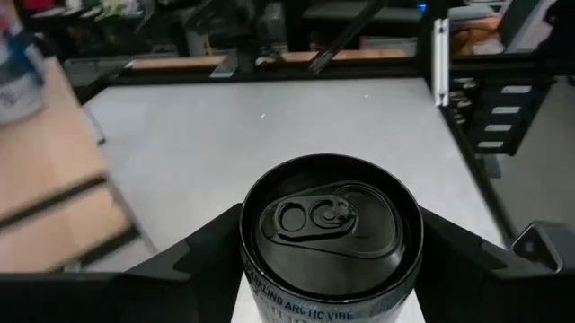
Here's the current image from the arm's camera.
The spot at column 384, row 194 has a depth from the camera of 10 cm.
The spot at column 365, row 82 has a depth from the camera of 60 cm.
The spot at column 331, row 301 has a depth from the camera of 7 cm.
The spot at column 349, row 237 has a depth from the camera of 9 cm.
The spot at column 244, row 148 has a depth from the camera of 46 cm.
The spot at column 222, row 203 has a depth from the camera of 37 cm.
